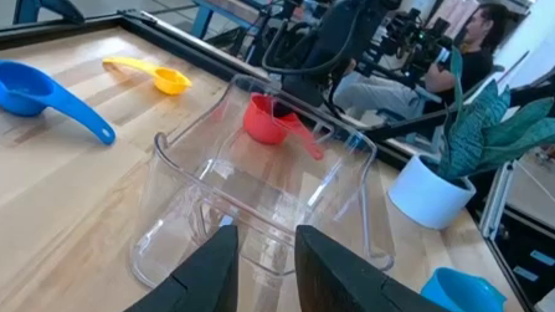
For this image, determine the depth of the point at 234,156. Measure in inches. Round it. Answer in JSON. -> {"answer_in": 20}
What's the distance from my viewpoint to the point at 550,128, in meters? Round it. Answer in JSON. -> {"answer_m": 0.55}
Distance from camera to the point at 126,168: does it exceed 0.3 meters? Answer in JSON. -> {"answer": true}
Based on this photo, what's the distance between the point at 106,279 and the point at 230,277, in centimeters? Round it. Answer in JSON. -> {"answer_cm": 23}
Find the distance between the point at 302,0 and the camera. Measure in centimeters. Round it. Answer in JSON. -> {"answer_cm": 206}
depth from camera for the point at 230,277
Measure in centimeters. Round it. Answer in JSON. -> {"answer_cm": 7}
